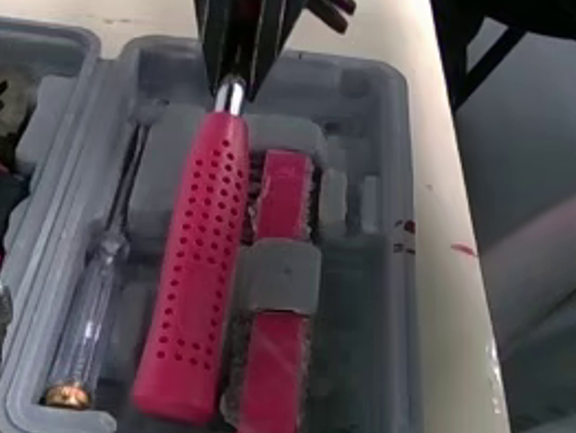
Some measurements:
how wide the pink-handled screwdriver located at (174, 383) is, in centimetres? Answer in JSON.
=> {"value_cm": 2.0}
depth of the pink-handled screwdriver located at (174, 383)
In centimetres, please. Answer in JSON.
=> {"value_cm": 22.8}
